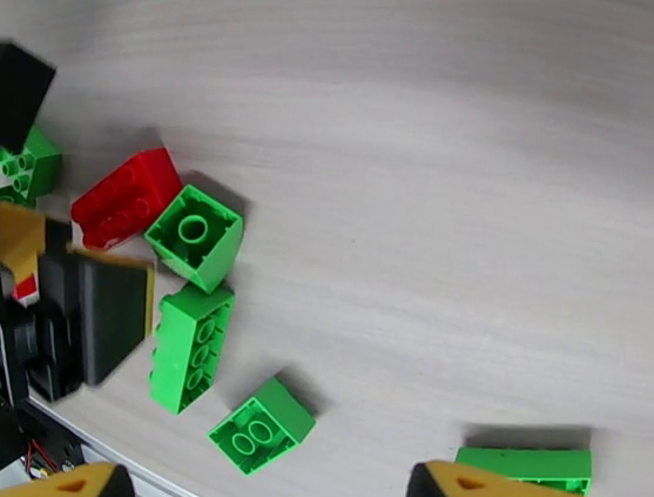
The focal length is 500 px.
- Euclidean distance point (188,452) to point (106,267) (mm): 163
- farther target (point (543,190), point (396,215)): point (396,215)
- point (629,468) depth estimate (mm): 175
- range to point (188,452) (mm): 287
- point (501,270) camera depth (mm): 179
